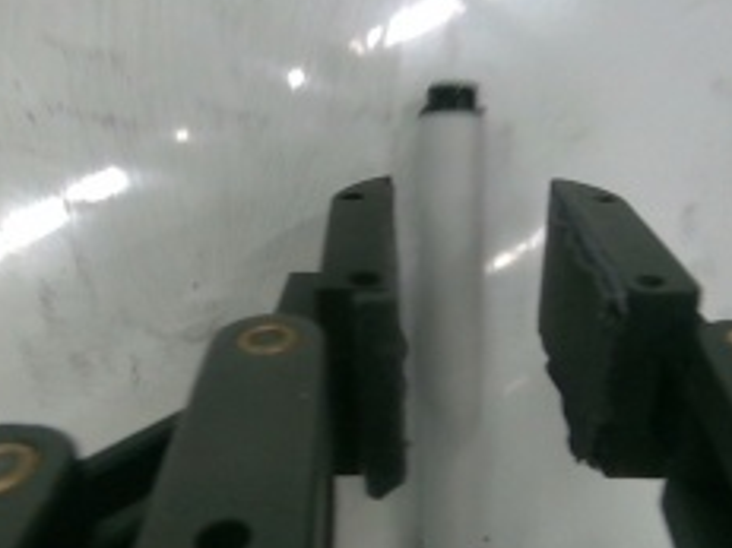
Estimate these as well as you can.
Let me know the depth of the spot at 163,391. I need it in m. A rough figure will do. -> About 0.11m.
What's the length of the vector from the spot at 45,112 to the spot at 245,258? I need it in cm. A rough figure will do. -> About 3cm.
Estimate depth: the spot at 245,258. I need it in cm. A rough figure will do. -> About 11cm.
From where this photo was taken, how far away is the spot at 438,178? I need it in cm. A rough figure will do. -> About 11cm.
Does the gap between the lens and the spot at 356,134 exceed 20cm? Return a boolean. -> False
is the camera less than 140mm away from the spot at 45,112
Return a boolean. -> True
